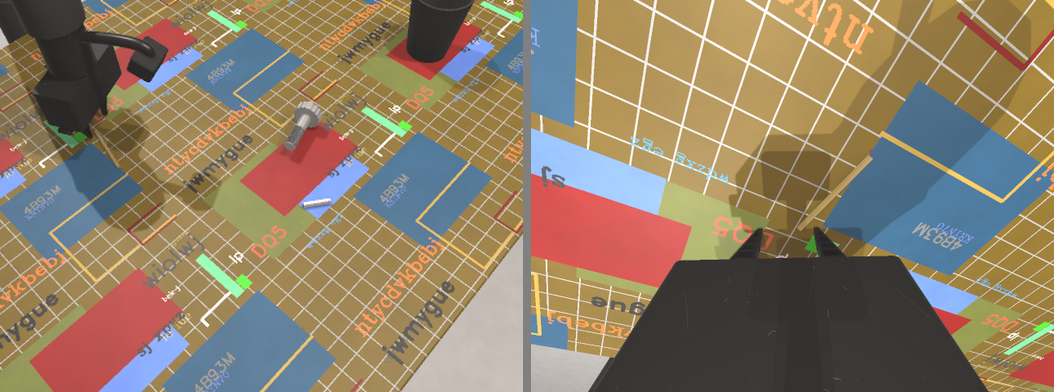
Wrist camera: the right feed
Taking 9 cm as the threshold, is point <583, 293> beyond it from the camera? yes
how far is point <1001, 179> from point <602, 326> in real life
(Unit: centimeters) roughly 38.7 cm
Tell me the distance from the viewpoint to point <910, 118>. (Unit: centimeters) roughly 13.3 cm
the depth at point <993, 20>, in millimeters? roughly 111 mm
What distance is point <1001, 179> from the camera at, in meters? roughly 0.156 m
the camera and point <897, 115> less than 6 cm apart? no
